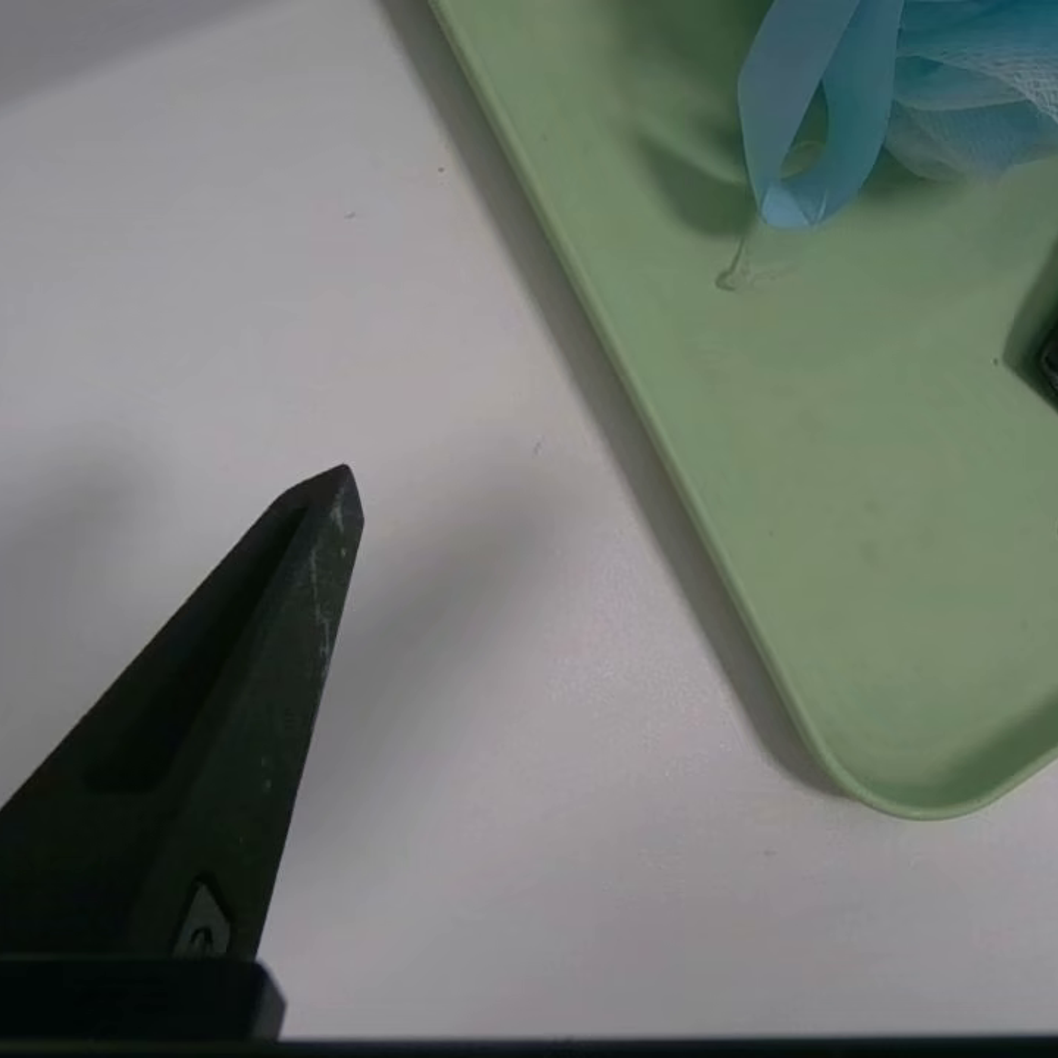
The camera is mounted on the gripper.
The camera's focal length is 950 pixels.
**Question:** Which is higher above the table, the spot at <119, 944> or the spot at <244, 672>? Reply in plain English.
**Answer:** Of the spot at <119, 944> and the spot at <244, 672>, the spot at <119, 944> is higher.

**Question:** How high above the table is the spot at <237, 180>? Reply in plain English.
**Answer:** The spot at <237, 180> is 0.0 centimeters above the table.

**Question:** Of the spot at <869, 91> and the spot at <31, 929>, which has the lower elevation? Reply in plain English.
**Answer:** Of the spot at <869, 91> and the spot at <31, 929>, the spot at <869, 91> is lower.

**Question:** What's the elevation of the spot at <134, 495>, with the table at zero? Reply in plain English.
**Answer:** Measured up from the table, the spot at <134, 495> is at 0.0 centimeters.

